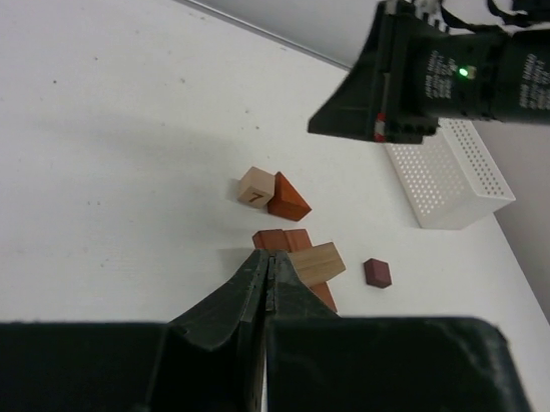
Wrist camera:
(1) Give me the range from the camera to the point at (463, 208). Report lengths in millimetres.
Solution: 560
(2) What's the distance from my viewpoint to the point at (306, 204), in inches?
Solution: 17.0
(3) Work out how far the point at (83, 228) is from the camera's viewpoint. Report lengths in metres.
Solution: 0.318
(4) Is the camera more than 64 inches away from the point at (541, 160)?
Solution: Nope
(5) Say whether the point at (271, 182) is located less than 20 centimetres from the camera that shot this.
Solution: Nope
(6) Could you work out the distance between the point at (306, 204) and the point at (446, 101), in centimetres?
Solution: 21.2
